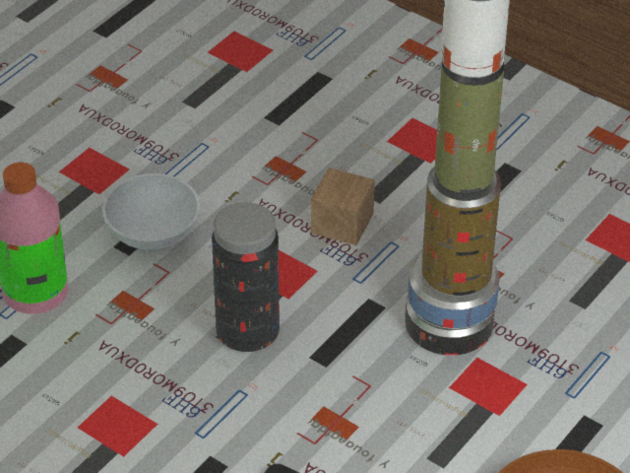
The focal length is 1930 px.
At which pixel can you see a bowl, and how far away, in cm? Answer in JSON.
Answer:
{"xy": [151, 211], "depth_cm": 196.5}

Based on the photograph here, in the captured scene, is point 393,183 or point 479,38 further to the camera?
point 393,183

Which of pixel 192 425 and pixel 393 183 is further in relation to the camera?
pixel 393 183

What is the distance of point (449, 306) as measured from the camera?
5.859 feet

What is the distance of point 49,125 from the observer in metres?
2.06

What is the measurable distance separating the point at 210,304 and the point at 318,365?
0.428ft

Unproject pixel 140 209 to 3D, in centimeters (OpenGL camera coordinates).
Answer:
(-17.8, 2.8, -196.4)

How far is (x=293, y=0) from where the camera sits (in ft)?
7.28

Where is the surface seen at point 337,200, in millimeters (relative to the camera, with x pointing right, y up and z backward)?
(22, 36, -1912)

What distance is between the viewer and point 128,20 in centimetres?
219.1

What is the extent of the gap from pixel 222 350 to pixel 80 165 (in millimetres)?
303

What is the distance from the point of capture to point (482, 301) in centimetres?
179.1

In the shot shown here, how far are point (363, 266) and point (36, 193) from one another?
33.8 centimetres

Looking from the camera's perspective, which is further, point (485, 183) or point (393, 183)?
point (393, 183)

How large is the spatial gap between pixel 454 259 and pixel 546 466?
0.668 feet

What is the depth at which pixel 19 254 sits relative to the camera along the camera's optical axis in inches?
71.31

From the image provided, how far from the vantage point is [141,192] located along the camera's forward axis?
1.97 m

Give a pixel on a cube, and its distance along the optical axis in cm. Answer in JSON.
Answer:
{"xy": [343, 206], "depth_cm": 190.6}

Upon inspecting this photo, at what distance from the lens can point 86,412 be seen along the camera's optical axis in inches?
70.13
